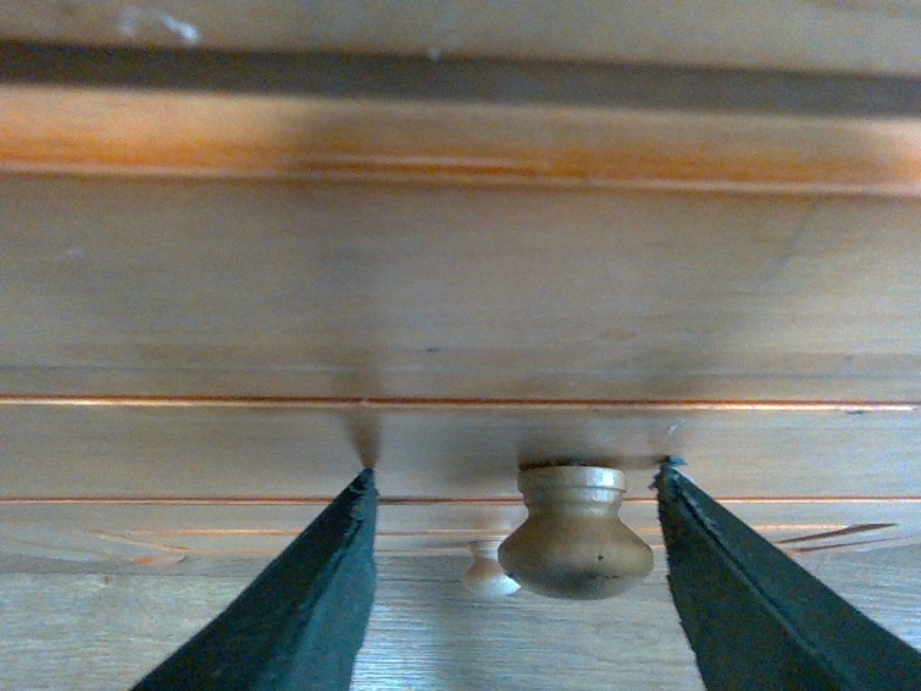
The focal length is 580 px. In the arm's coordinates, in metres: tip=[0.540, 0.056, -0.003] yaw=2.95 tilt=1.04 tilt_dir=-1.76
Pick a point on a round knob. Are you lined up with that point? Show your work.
Round knob: pixel (576, 534)
Spot straight below the gripper: (506, 481)
Offset right in the image ≈ 0.011 m
Offset up in the image ≈ -0.010 m
Image right, in the arm's axes = (cos(yaw), sin(yaw)) = (cos(2.95), sin(2.95)) = (-0.982, 0.190)
Image up, in the arm's axes = (-sin(yaw), cos(yaw)) = (-0.190, -0.982)
Move = offset right × image right + offset up × image up = 0.011 × (-0.982, 0.190) + (-0.010) × (-0.190, -0.982) = (-0.009, 0.012) m
New position = tip + move = (0.540, 0.056) + (-0.009, 0.012) = (0.531, 0.068) m
Length of the move = √((-0.009)² + 0.012²) = 0.015 m
Lined up (within 0.02 m)? 0.015 < 0.02, so yes
